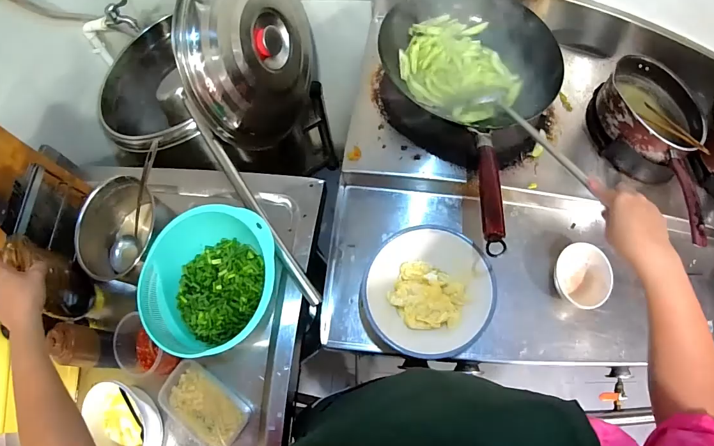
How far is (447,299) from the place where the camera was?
59.5 cm

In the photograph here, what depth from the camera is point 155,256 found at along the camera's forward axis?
557mm

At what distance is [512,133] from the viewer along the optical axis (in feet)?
2.053

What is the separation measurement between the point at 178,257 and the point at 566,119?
2.548 feet

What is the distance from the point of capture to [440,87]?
678 millimetres

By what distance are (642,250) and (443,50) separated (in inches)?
21.73

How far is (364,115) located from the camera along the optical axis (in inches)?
28.36

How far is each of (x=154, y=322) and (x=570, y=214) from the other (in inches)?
29.45

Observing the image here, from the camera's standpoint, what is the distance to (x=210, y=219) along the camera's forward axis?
63.3 cm

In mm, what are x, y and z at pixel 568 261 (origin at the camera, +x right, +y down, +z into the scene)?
(356, 60, 594)

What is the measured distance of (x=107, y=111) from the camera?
0.806 m

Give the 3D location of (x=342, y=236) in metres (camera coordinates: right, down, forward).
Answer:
(-0.024, 0.024, 0.682)

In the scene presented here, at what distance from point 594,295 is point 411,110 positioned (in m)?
0.446

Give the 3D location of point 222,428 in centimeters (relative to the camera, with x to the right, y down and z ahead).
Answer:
(-21.1, 30.2, 50.9)

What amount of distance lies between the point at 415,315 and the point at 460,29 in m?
0.570

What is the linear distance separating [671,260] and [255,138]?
32.13 inches

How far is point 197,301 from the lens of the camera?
579mm

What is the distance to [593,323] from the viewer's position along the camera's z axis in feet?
1.922
